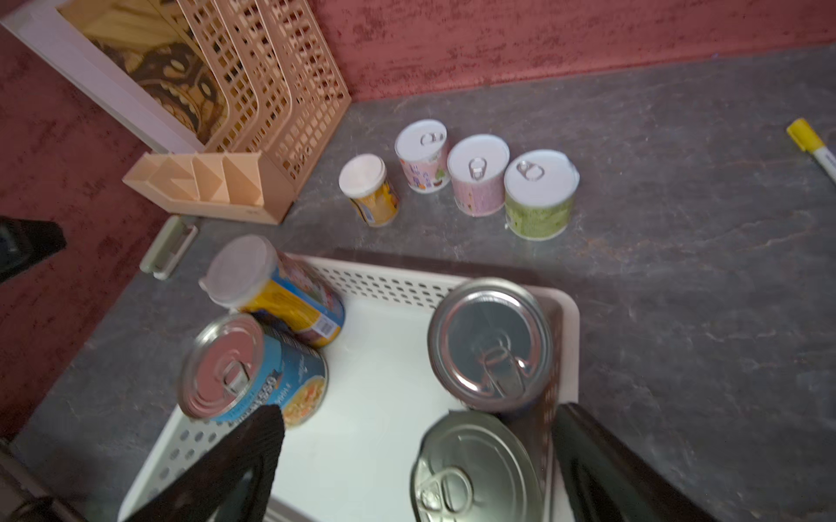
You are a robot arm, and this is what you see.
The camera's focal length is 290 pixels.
How much reach is still needed along the approach axis to get level with the green can at pixel (541, 176)? Tell me briefly.
=> Still 26.2 cm.
Move the end effector until it points at the green can at pixel (541, 176) — how far in each direction, sideways and vertical? Answer in a sentence.
=> That's 13.9 cm right and 1.7 cm up.
Distance, please: fingertips to the yellow can at pixel (257, 281). Tell me briefly.
=> Approximately 20.8 cm.
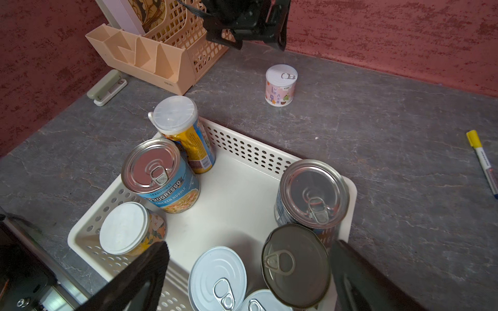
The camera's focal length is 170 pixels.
How much reach is still needed along the approach axis to get level with the silver-topped can at pixel (312, 203)? Tell me briefly.
=> Still 10.7 cm.
Move the end effector until it points at the pink can at pixel (281, 73) — how far in each direction, sideways and vertical? Answer in a sentence.
=> That's 8.1 cm right and 5.8 cm up.
Distance, please: fingertips to the blue-labelled can at pixel (158, 175). Tell me briefly.
=> Approximately 20.1 cm.
